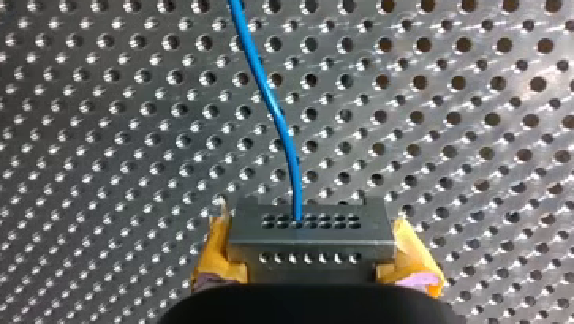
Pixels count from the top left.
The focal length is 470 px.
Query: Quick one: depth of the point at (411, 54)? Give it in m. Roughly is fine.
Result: 0.25 m
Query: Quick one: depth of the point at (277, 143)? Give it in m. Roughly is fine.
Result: 0.29 m
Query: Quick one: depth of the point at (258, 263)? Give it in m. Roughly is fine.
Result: 0.13 m
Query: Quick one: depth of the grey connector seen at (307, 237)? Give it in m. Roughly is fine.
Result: 0.13 m
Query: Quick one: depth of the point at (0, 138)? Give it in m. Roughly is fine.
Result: 0.33 m
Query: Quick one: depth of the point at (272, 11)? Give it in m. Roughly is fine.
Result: 0.26 m
